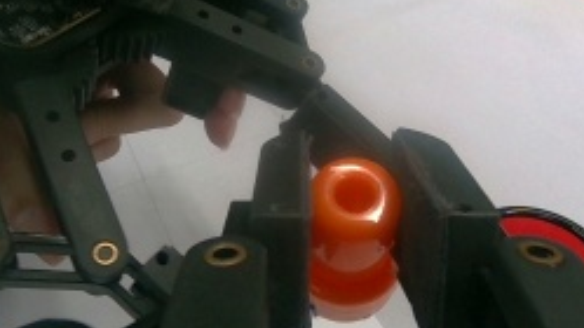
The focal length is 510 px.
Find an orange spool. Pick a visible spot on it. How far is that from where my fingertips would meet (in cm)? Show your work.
Where the fingertips would meet: pixel (346, 174), depth: about 11.2 cm
Orange spool: pixel (352, 186), depth: about 9.5 cm
Ahead = object depth - fingertip depth = 9.5 - 11.2 = -1.7 cm
Right of the fingertips: about 0.0 cm
Down from the fingertips: about 0.1 cm
Distance = sqrt(ahead^2 + right^2 + down^2) = sqrt((-1.7)^2 + 0.0^2 + 0.1^2) = 1.7 cm
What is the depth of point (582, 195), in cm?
26.4
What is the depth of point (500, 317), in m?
0.069
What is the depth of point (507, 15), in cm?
41.5
